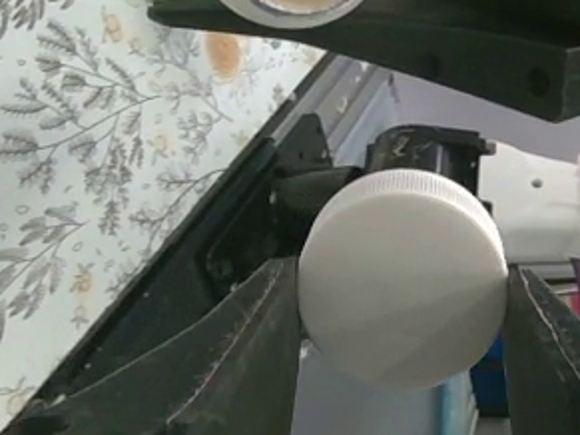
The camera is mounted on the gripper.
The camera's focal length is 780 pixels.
The camera sees the spot at pixel (106,224) at a depth of 15.8 inches.
Measured point to point, the spot at pixel (240,90) and the spot at pixel (106,224) are 6.3 inches apart.
Seen from the camera, the spot at pixel (98,184) lies at a depth of 15.7 inches.
The distance from the spot at pixel (50,82) to the spot at pixel (499,134) is 20.4 inches.
Between the spot at pixel (435,22) and the spot at pixel (240,90), the one lying at greater depth is the spot at pixel (240,90).
The range from the camera to the spot at pixel (499,134) is 30.7 inches.
